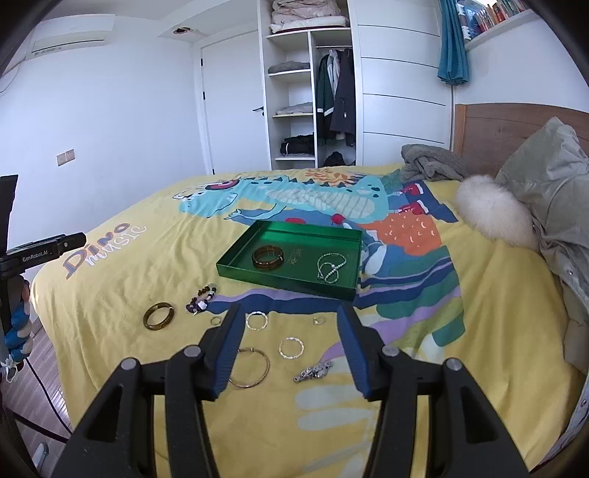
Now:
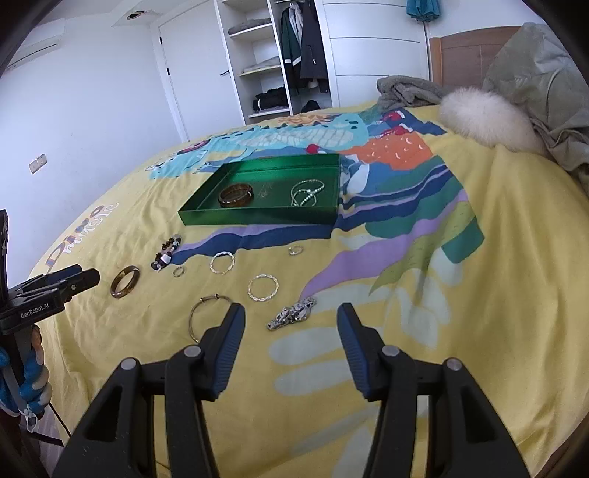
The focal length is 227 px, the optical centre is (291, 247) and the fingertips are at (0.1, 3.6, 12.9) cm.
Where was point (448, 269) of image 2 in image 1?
[433, 351]
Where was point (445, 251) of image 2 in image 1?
[434, 337]
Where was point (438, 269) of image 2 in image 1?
[426, 350]
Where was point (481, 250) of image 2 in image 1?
[460, 340]
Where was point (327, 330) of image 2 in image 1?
[340, 387]
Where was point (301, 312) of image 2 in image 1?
[320, 371]
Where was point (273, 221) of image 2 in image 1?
[301, 290]
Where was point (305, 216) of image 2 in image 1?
[328, 290]
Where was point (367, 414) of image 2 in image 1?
[363, 445]
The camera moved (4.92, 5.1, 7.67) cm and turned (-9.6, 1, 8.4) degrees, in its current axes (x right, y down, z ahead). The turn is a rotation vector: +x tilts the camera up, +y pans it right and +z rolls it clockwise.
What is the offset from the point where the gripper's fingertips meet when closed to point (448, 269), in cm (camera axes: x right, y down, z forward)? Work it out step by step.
Same point in image 1: (433, 351)
Lens distortion: too large to triangulate
Estimated depth ≈ 20.3 cm
Right of the camera ≈ 17.1 cm
Down from the camera ≈ 2.4 cm
Offset = (right, down, depth) - fingertips = (17.1, 2.4, 20.3) - (0.1, 3.6, 12.9) = (17.0, -1.2, 7.4) cm
If I closed now, would that point be between the fingertips? no
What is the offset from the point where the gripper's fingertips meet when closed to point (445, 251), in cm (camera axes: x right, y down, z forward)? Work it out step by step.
Same point in image 1: (434, 337)
Lens distortion: too large to triangulate
Estimated depth ≈ 21.4 cm
Right of the camera ≈ 17.6 cm
Down from the camera ≈ 0.5 cm
Offset = (right, down, depth) - fingertips = (17.6, 0.5, 21.4) - (0.1, 3.6, 12.9) = (17.5, -3.1, 8.5) cm
If I closed now, would that point be between the fingertips? no
